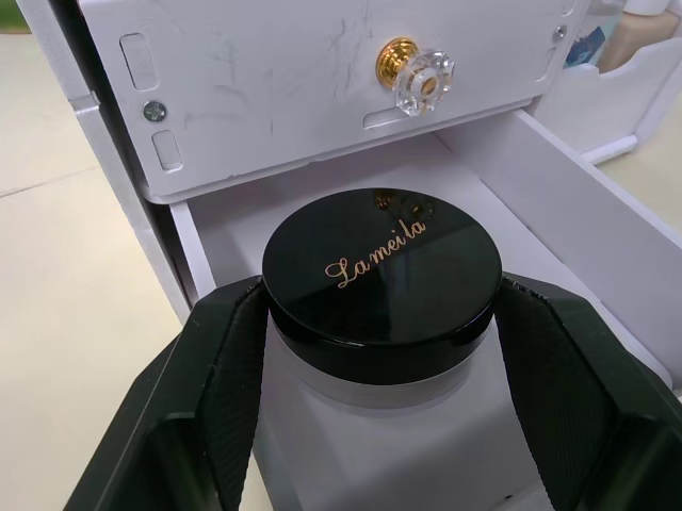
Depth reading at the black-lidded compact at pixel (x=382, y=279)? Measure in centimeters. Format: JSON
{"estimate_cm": 8.7}
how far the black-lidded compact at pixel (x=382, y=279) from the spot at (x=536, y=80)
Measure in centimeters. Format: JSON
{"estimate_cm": 11.2}
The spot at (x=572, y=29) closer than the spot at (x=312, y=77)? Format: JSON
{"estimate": false}
